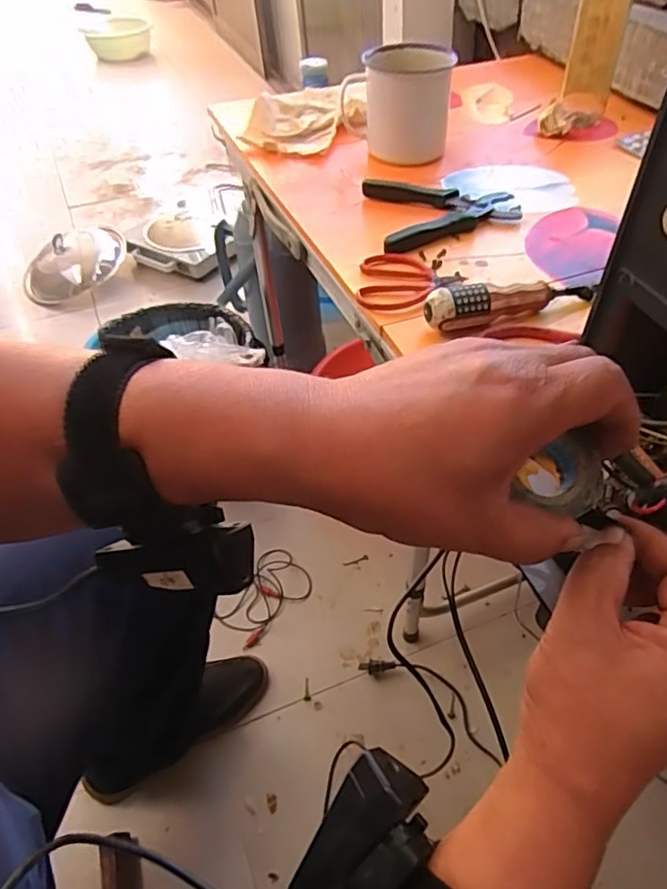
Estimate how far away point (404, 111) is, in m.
0.672
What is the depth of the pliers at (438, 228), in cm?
62.9
